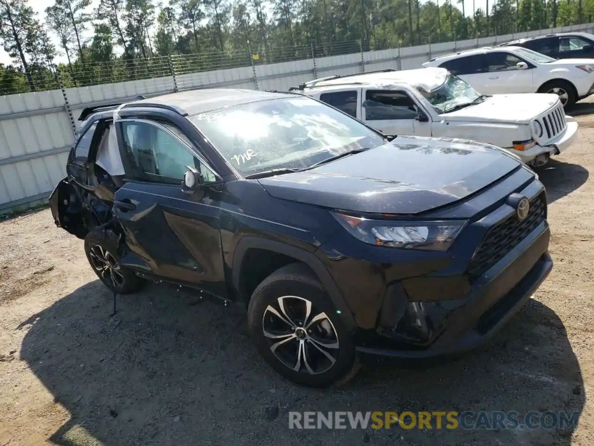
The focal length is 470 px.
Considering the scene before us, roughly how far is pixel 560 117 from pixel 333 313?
18.0 ft

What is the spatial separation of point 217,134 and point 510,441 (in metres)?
2.65

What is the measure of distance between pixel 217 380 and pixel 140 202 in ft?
5.06

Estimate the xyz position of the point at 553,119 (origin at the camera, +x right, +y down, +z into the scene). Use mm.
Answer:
(3423, -1382, 6293)

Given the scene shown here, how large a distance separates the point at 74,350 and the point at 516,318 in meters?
3.59

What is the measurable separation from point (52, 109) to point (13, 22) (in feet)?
104

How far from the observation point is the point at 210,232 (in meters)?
3.28

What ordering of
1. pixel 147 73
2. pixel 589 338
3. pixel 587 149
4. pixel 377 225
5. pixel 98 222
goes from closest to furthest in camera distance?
1. pixel 377 225
2. pixel 589 338
3. pixel 98 222
4. pixel 587 149
5. pixel 147 73

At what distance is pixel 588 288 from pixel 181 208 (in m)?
3.19

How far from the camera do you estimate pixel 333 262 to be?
2.59m

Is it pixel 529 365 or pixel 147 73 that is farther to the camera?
pixel 147 73

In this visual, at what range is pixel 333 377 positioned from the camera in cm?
289

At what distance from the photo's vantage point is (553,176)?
257 inches

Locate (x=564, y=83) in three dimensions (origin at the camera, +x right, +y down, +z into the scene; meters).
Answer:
(5.87, -3.05, 10.34)

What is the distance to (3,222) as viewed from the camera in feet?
29.4

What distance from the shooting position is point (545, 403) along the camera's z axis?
266 centimetres

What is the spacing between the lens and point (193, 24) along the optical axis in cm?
5194

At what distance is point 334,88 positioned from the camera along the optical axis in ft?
24.7

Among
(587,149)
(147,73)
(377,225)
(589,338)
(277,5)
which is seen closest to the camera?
(377,225)

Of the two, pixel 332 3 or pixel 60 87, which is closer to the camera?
pixel 60 87

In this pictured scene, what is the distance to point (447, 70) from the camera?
7.67 metres

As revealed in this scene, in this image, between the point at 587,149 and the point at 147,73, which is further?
the point at 147,73

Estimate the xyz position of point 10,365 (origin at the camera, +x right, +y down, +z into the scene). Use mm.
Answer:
(-2440, 1211, 4020)
